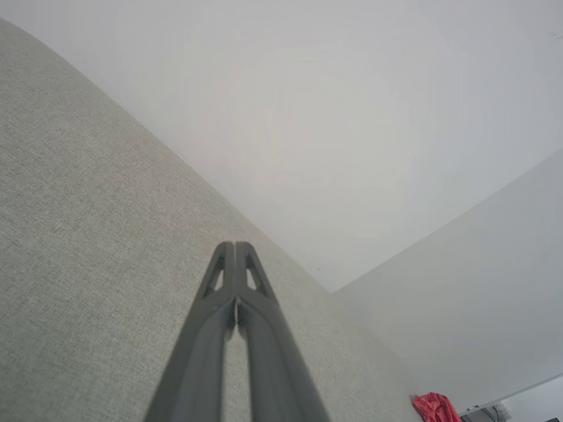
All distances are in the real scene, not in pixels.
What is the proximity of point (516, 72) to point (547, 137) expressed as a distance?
176mm

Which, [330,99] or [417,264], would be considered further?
[417,264]

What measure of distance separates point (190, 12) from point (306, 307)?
51.9 cm

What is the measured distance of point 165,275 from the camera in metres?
0.264

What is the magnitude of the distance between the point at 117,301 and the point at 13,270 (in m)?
0.071

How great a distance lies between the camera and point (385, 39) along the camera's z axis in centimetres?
54.5

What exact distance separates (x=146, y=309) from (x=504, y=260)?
3.040 feet

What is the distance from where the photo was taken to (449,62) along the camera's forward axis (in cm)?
58.0

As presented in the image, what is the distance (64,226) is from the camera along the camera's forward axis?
0.215m

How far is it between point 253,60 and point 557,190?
0.750 meters

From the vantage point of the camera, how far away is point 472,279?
34.99 inches

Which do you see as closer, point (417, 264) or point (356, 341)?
point (356, 341)

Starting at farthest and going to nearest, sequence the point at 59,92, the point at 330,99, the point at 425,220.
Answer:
the point at 425,220, the point at 330,99, the point at 59,92

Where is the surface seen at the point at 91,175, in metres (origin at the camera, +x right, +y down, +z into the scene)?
(-0.184, -0.034, 0.272)

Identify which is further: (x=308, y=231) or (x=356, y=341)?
(x=308, y=231)

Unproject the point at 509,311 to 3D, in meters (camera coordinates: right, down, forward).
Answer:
(0.654, 0.290, 0.965)

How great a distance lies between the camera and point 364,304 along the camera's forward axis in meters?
0.912

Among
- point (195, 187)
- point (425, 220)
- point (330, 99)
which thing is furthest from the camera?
point (425, 220)

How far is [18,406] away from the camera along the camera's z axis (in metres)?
0.143

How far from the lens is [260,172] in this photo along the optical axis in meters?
0.662

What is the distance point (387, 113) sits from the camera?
62.1 centimetres

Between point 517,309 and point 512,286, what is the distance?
104mm

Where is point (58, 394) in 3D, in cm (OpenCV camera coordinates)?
(-12.8, 10.7, 15.9)
